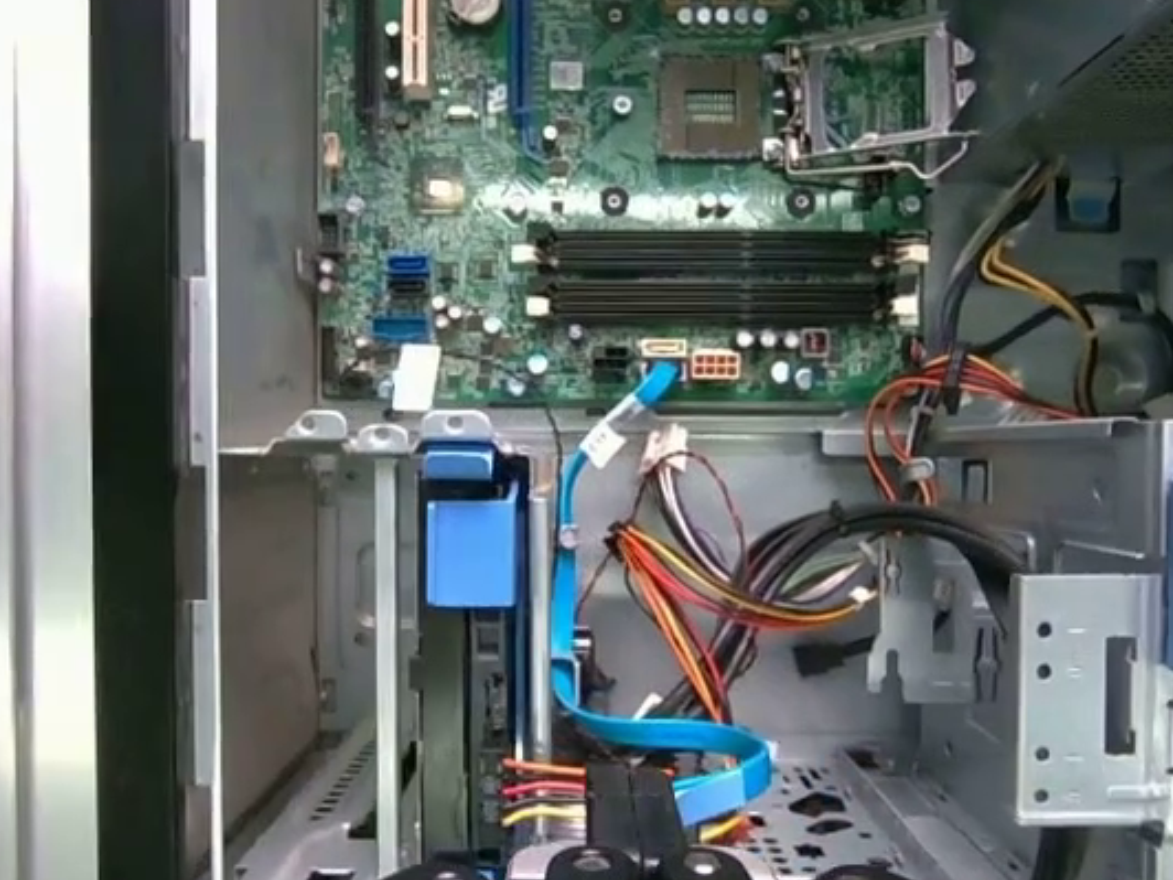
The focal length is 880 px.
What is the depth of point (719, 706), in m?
0.296
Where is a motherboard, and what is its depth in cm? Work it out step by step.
Pixel: (616, 151)
Opposite edges: (320, 169), (933, 169)
Size in the image = 933 - 320 = 613 px
True size ≈ 24.2 cm
Distance = focal length × true size / size in the image = 880 × 24.2 / 613 = 34.7 cm
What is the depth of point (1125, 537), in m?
0.219
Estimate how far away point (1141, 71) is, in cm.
25.4
